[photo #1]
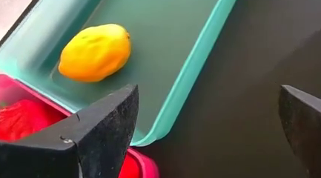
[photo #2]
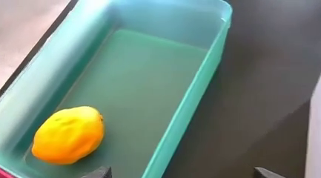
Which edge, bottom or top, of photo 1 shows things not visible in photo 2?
bottom
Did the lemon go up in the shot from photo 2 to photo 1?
yes
